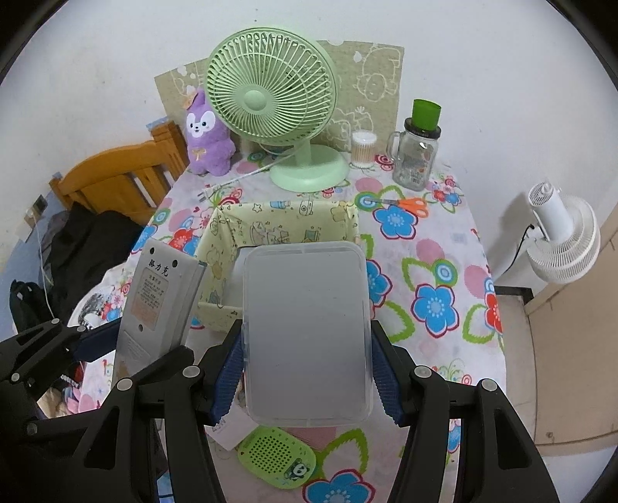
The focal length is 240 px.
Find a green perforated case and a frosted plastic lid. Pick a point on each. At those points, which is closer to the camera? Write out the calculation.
Green perforated case: pixel (276, 455), depth ≈ 21.2 cm
Frosted plastic lid: pixel (305, 329), depth ≈ 9.8 cm
Comparison: 9.8 < 21.2
Closer to the camera: frosted plastic lid
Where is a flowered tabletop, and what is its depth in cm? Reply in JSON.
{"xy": [425, 279], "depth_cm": 33.4}
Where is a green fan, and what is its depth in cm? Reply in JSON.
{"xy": [270, 93], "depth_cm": 25.9}
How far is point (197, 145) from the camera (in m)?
0.46
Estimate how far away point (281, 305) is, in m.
0.10
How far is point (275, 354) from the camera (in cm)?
9.7
